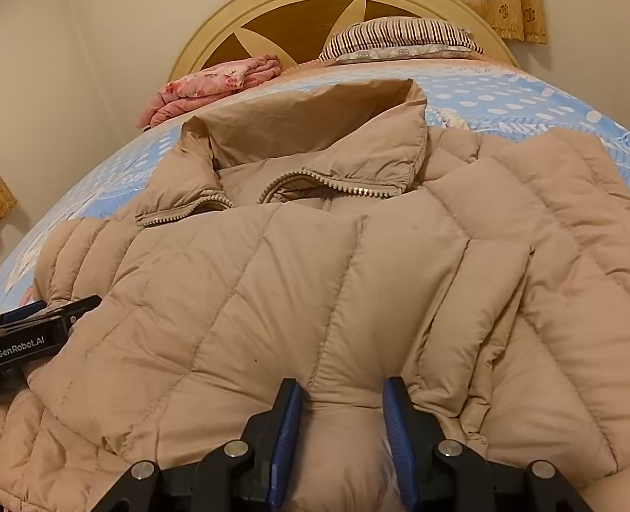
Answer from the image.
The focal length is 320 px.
### Say whether pixel x=397, y=167 sits closer to the lens than the beige quilted jacket located at x=337, y=282 does. (Y/N)
N

### Say the depth of the striped pillow located at x=399, y=37. Answer in a sentence.
Relative to the camera, the striped pillow located at x=399, y=37 sits at a depth of 97.9 cm.

### How far from the camera would you say the blue dotted bedspread located at x=516, y=96 is? Answer in a sentence.
From the lens, the blue dotted bedspread located at x=516, y=96 is about 41.9 cm away.

### Now determine: the pink folded blanket located at x=218, y=81 or pixel x=489, y=391, which is farther from the camera? Answer in a sentence.
Ranking the pink folded blanket located at x=218, y=81 and pixel x=489, y=391 by depth, the farther comes out as the pink folded blanket located at x=218, y=81.

### depth check: the folded-over sleeve located at x=612, y=296 vs the zipper located at x=331, y=181, which is farther
Answer in a sentence.
Seen from the camera, of the folded-over sleeve located at x=612, y=296 and the zipper located at x=331, y=181 the further one is the zipper.

### Please compare pixel x=334, y=406 and pixel x=370, y=249 and say which is nearer to the camera. Answer in a sentence.
Comparing pixel x=334, y=406 and pixel x=370, y=249, the smaller distance from the camera belongs to pixel x=334, y=406.

### does the camera sit more than 20 cm from pixel x=222, y=343
(Y/N)
N

### Please estimate how far the beige quilted jacket located at x=337, y=282 lies from the pink folded blanket located at x=218, y=81. Answer in a sentence.
The segment joining the beige quilted jacket located at x=337, y=282 and the pink folded blanket located at x=218, y=81 has a length of 119.7 cm.

